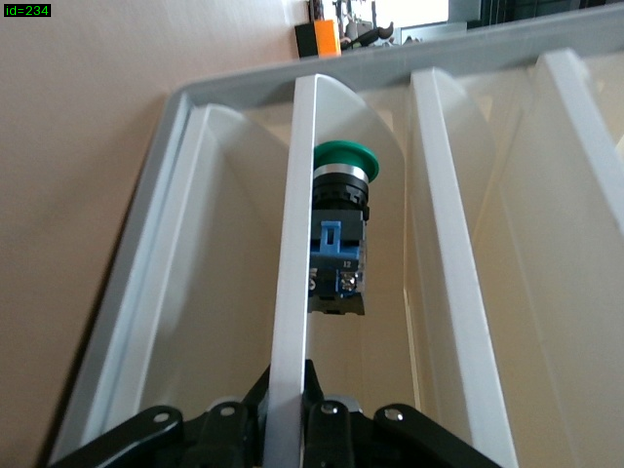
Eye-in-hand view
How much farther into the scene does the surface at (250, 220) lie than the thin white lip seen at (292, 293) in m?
0.142 m
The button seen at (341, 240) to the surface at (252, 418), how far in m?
0.078 m
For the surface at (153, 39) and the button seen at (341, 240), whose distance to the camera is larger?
The surface at (153, 39)
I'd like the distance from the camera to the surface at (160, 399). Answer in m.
0.160 m
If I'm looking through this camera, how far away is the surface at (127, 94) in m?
0.188 m
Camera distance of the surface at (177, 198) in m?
0.191 m
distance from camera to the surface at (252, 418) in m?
0.121 m
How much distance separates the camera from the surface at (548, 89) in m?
0.191 m
